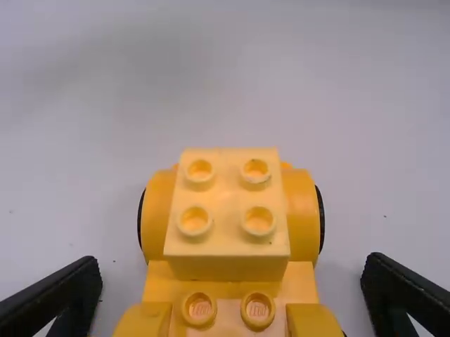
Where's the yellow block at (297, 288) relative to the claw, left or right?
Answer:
right
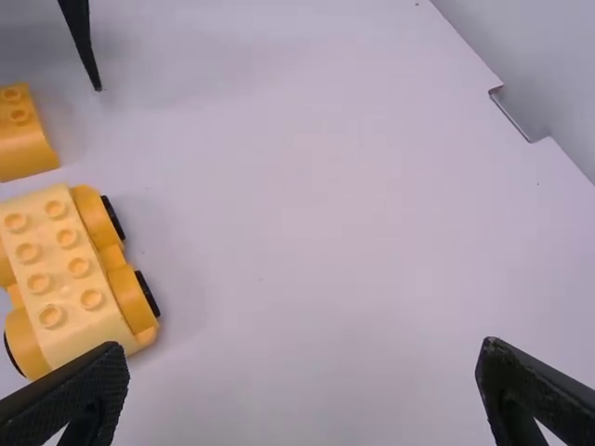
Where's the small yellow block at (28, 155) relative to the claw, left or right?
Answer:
left
